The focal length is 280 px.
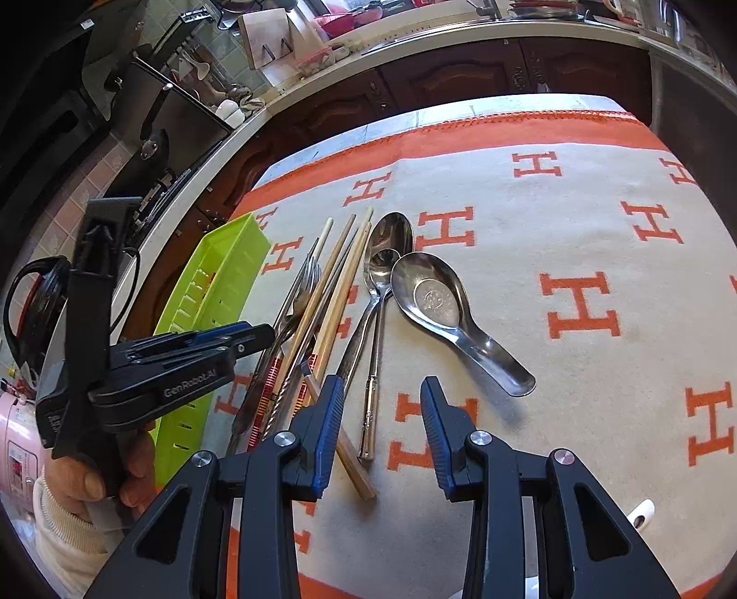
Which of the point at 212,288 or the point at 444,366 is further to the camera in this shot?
the point at 212,288

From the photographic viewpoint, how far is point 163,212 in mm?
448

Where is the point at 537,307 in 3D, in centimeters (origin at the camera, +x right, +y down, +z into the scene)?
(9.1, -0.5, 14.8)

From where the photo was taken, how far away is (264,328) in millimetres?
198

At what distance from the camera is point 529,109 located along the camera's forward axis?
0.870 feet

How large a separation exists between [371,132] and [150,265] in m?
0.452

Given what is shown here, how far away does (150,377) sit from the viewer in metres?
0.091

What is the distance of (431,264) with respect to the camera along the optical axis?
0.592 feet

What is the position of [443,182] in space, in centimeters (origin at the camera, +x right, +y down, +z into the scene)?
(5.7, -12.3, 23.7)

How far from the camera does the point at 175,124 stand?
0.513m

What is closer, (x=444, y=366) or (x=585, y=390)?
(x=585, y=390)

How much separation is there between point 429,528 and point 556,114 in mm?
425

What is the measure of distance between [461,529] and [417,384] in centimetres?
8.6

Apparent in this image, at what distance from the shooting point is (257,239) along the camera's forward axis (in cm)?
28.7

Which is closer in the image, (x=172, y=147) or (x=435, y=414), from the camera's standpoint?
(x=435, y=414)

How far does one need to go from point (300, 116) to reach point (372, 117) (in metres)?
0.218

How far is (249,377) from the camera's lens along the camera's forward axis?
216 mm

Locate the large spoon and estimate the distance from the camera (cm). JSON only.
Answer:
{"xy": [441, 303], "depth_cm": 17.5}
